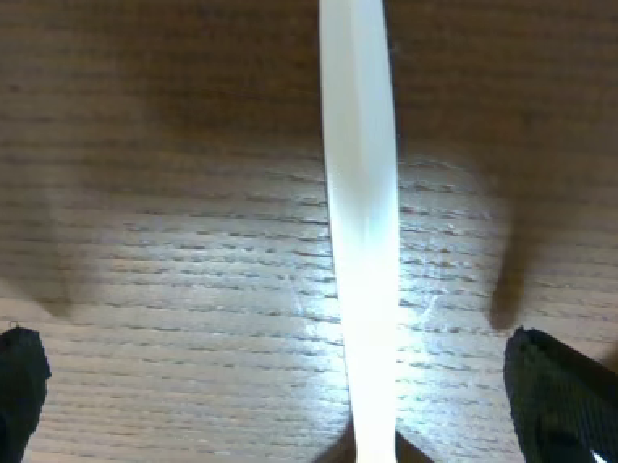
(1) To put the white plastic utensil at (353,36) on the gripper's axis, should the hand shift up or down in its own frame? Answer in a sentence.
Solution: To aim directly at the white plastic utensil at (353,36), the end effector must shift, in its own frame, up.
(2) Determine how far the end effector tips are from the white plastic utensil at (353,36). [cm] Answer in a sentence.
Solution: The separation between the fingertips and the white plastic utensil at (353,36) measures 5.8 centimetres.
